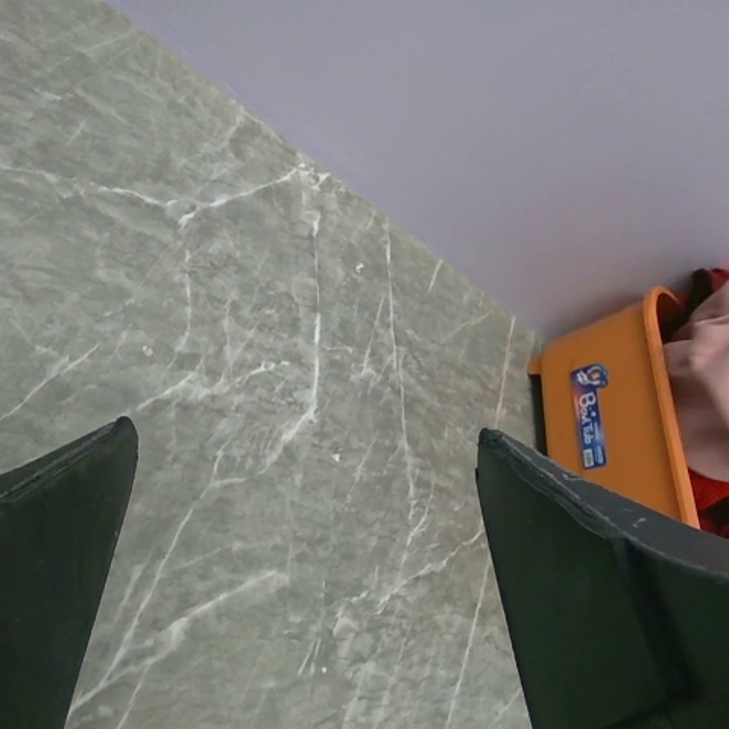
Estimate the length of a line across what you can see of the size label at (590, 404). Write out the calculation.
Real size ~ 11.8 cm
Edge pixels: (590, 366), (590, 468)
Apparent size = 468 - 366 = 102 px
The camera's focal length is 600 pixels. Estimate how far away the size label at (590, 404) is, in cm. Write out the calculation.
Distance = focal length * real size / apparent size = 600 * 11.8 / 102 = 69.4 cm
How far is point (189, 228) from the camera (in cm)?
45.9
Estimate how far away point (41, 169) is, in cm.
39.1
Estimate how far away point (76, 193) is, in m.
0.40
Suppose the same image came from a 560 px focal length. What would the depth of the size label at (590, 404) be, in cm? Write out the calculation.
Distance = focal length * real size / apparent size = 560 * 11.8 / 102 = 64.8 cm
